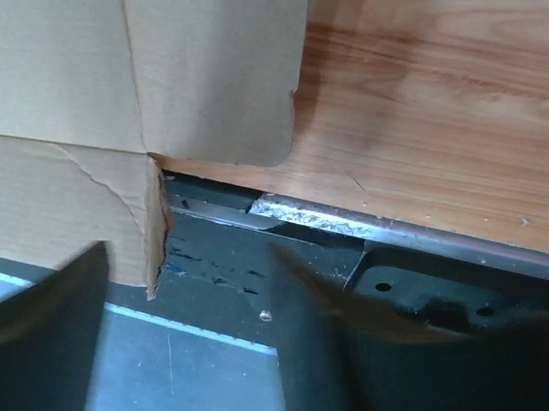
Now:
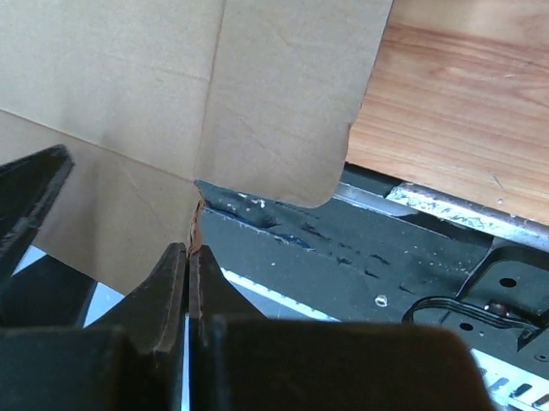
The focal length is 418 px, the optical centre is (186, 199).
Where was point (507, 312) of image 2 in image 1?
[391, 313]
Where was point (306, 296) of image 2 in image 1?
[191, 317]
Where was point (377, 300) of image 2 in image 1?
[262, 316]
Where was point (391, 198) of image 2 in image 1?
[254, 211]
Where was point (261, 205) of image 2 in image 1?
hidden
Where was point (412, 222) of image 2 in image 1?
[281, 234]
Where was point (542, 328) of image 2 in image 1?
[420, 322]
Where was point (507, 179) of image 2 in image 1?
[368, 181]
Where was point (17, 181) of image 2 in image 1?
moved
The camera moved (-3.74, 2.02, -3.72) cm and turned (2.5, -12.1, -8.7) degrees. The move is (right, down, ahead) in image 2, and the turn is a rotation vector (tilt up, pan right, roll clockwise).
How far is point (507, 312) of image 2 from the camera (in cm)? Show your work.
Same point in image 1: (391, 313)
Lens distortion: small
Without the rotation = (391, 313) rotated by (-2.5, 12.1, 8.7) degrees = (494, 392)
Disparity in y = 392 - 312 = 80 px
Pixels from centre = 392 - 199 = 193 px
Depth = (focal length × move down - pixels from centre × move ahead) / disparity = (418 × 2.02 - 193 × (-3.72)) / 80 = (844.36 - (-717.96)) / 80 = 1562.32 / 80 = 19.5 cm
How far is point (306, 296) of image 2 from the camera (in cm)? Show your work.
Same point in image 1: (191, 317)
Lens distortion: small
Without the rotation = (191, 317) rotated by (-2.5, 12.1, 8.7) degrees = (261, 346)
Disparity in y = 346 - 296 = 50 px
Pixels from centre = 346 - 199 = 147 px
Depth = (focal length × move down - pixels from centre × move ahead) / disparity = (418 × 2.02 - 147 × (-3.72)) / 50 = (844.36 - (-546.84)) / 50 = 1391.2 / 50 = 27.8 cm
